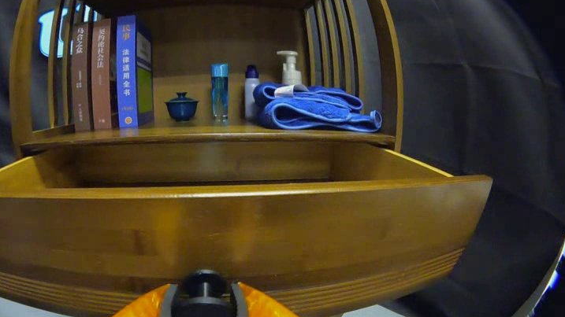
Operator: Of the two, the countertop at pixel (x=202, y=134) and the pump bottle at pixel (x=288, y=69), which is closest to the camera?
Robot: The countertop
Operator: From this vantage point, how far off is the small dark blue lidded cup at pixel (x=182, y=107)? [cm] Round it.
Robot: 50 cm
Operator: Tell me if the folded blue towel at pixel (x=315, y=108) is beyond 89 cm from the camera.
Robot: Nope
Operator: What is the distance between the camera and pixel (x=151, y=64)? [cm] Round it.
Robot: 54 cm
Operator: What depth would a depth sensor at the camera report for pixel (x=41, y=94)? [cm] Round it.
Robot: 68 cm
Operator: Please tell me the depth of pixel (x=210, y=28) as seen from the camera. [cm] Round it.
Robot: 58 cm
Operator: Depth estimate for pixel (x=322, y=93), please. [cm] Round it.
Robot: 40 cm
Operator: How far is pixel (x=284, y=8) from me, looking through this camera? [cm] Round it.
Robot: 61 cm
